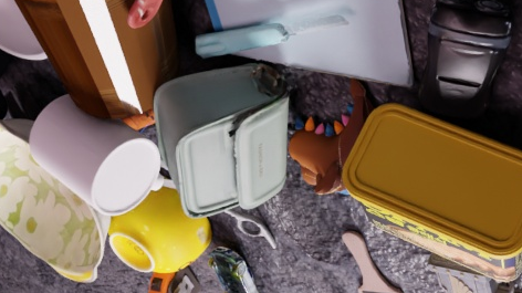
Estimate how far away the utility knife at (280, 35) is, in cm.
79.2
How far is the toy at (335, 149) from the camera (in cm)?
82.8
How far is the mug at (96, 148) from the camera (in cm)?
88.9
